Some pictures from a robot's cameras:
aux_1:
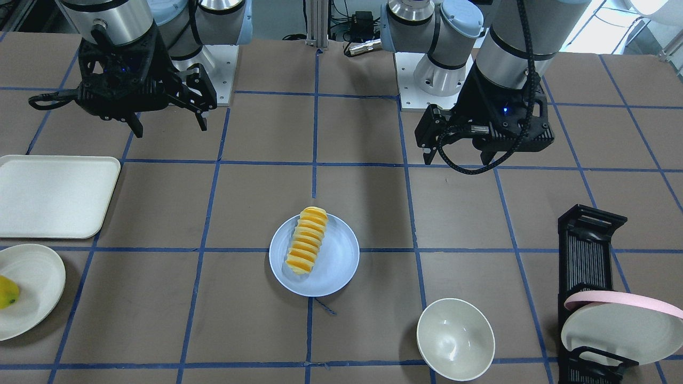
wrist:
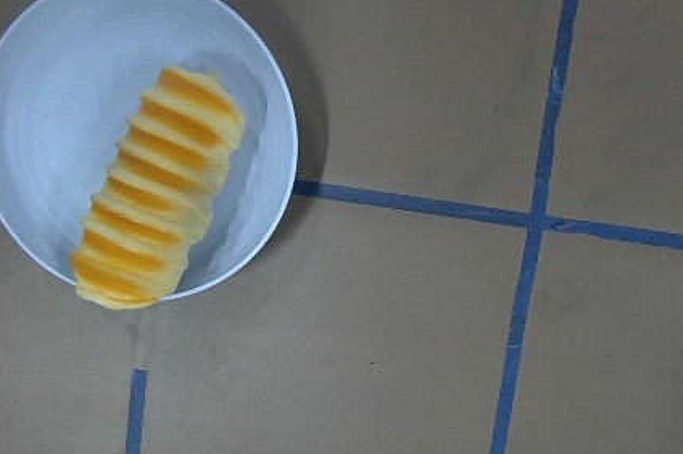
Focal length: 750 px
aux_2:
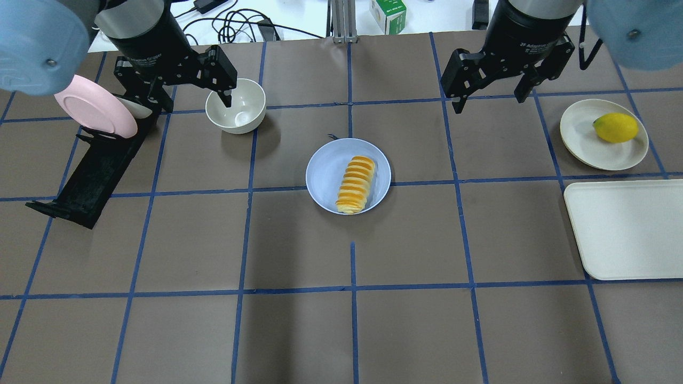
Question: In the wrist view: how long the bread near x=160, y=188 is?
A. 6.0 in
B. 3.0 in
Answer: A

